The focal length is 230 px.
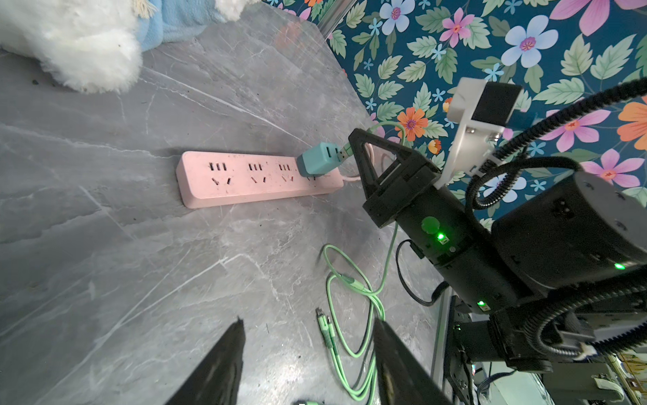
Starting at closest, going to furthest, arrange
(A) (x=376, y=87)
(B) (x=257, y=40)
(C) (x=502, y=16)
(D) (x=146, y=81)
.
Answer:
(D) (x=146, y=81)
(B) (x=257, y=40)
(C) (x=502, y=16)
(A) (x=376, y=87)

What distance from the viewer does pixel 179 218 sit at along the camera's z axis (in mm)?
200

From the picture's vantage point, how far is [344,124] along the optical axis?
1.709 ft

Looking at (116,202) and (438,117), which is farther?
(438,117)

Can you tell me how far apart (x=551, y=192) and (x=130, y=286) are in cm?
28.9

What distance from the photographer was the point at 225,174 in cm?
21.9

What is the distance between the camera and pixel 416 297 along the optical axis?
43.3 centimetres

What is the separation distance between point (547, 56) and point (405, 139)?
1.047 ft

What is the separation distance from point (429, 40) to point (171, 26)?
24.18 inches

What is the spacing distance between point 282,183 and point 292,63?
320 millimetres

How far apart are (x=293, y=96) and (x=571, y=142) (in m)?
0.623

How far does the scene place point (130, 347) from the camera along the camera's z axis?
147mm

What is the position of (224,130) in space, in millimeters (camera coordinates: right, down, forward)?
(-122, -82, 274)

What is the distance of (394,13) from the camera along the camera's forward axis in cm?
61.5

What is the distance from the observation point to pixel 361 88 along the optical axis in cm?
71.2

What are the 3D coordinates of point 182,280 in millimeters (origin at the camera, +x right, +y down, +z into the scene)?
(-116, 60, 182)

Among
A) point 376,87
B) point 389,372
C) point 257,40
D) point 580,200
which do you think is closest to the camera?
point 389,372

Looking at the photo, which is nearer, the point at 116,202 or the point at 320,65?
the point at 116,202

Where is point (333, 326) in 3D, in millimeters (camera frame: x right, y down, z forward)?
(11, 139, 274)

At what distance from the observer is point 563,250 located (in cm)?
14.8

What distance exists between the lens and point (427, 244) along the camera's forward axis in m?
0.206

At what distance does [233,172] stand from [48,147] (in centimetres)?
12.9

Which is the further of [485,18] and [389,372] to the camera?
[485,18]
